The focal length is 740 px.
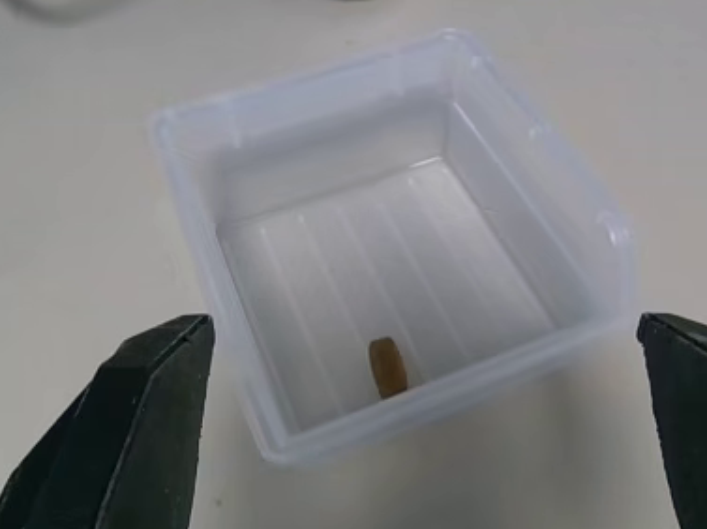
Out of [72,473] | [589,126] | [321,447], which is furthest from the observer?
[589,126]

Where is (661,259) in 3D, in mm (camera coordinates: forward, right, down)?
(223, 94, -1)

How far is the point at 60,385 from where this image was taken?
0.684 feet

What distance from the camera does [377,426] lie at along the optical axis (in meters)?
0.186

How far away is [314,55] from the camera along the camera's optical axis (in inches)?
12.15

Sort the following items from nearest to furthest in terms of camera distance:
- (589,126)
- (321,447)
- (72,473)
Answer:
(72,473) → (321,447) → (589,126)

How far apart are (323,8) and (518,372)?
0.207 meters

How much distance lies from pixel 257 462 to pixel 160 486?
0.094 meters

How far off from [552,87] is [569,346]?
129mm

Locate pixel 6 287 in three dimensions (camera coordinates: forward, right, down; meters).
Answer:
(0.234, -0.110, 0.008)

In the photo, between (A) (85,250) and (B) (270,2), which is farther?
(B) (270,2)

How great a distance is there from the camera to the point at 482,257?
231 mm

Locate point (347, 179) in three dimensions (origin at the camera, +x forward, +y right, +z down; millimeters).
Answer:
(255, -2, -29)

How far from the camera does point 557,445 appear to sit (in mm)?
187

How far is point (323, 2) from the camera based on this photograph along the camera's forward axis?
33.5cm

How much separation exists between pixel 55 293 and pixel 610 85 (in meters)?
0.214

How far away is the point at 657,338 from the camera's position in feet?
0.386

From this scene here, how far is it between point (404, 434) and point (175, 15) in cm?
23.2

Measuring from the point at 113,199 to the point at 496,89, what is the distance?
0.135 metres

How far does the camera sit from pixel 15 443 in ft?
0.646

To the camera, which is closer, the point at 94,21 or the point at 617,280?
the point at 617,280

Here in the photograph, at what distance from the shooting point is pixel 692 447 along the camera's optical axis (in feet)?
0.335
